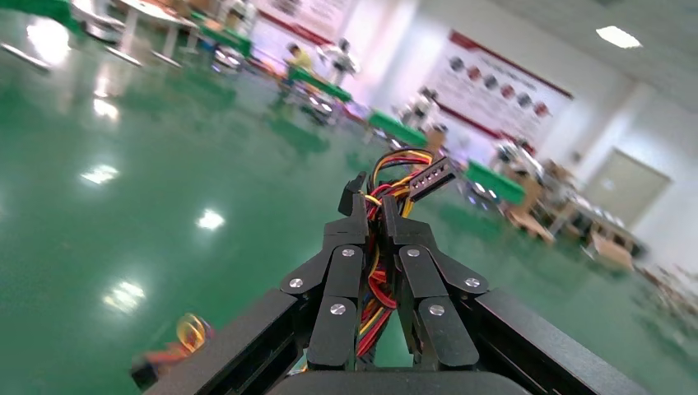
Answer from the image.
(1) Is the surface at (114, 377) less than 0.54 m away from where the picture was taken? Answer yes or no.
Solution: no
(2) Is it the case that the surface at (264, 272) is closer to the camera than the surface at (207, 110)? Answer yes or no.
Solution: yes
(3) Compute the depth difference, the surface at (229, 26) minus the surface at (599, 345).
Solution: roughly 2.09 m
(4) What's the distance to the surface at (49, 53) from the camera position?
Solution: roughly 3.23 m
